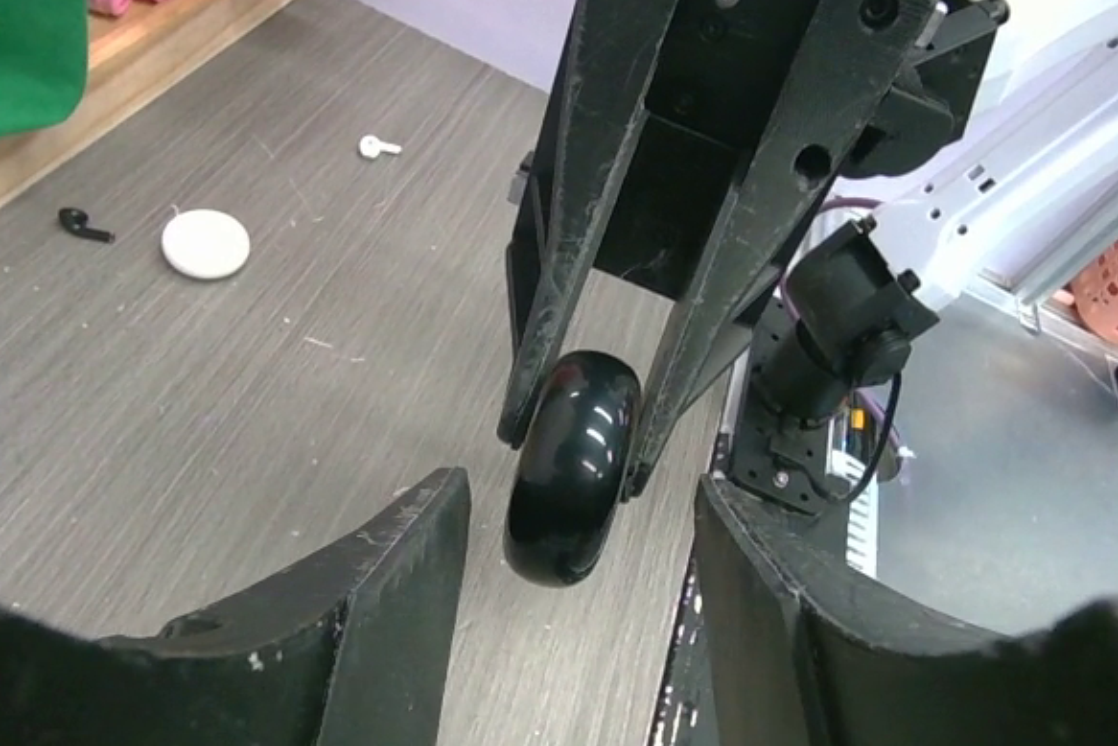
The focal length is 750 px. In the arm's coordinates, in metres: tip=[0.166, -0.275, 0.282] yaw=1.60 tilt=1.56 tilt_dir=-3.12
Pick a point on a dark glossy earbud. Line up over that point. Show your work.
Dark glossy earbud: pixel (75, 219)
Spot straight below the gripper: (578, 485)
Offset right in the picture ≈ -0.249 m
Offset up in the picture ≈ 0.286 m
Picture right, in the arm's axes = (cos(yaw), sin(yaw)) = (cos(1.60), sin(1.60)) = (-0.029, 1.000)
Picture up, in the arm's axes = (-sin(yaw), cos(yaw)) = (-1.000, -0.029)
Move = offset right * picture right + offset up * picture up = -0.249 * (-0.029, 1.000) + 0.286 * (-1.000, -0.029) = (-0.279, -0.257) m
Target = tip + move = (0.166, -0.275) + (-0.279, -0.257) = (-0.113, -0.532) m
Length of the move = sqrt((-0.279)^2 + (-0.257)^2) = 0.379 m
Lined up to begin with (within 0.02 m)? 0.379 >= 0.02, so no
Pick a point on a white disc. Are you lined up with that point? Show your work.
White disc: pixel (208, 244)
Spot straight below the gripper: (578, 485)
Offset right in the picture ≈ -0.173 m
Offset up in the picture ≈ 0.285 m
Picture right, in the arm's axes = (cos(yaw), sin(yaw)) = (cos(1.60), sin(1.60)) = (-0.029, 1.000)
Picture up, in the arm's axes = (-sin(yaw), cos(yaw)) = (-1.000, -0.029)
Move = offset right * picture right + offset up * picture up = -0.173 * (-0.029, 1.000) + 0.285 * (-1.000, -0.029) = (-0.280, -0.181) m
Target = tip + move = (0.166, -0.275) + (-0.280, -0.181) = (-0.114, -0.456) m
Length of the move = sqrt((-0.280)^2 + (-0.181)^2) = 0.333 m
Lined up (within 0.02 m)? 0.333 >= 0.02, so no
